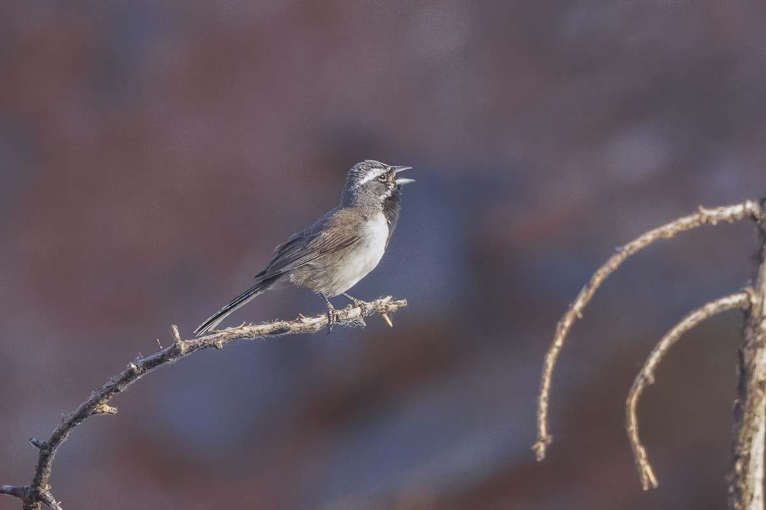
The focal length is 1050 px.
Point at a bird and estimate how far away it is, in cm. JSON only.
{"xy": [334, 242], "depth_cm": 46.6}
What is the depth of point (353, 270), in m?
0.463
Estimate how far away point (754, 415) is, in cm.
26.3
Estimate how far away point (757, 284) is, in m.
0.265
